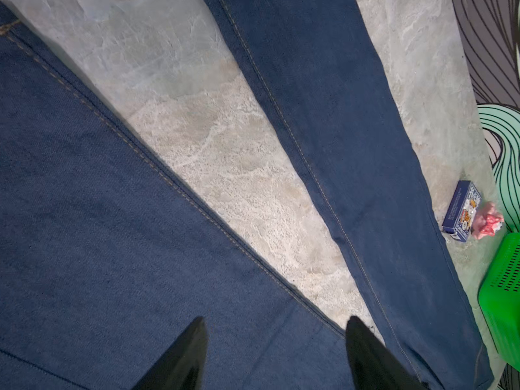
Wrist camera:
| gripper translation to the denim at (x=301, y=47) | 2.9 centimeters right, 11.8 centimeters up and 20.1 centimeters forward |
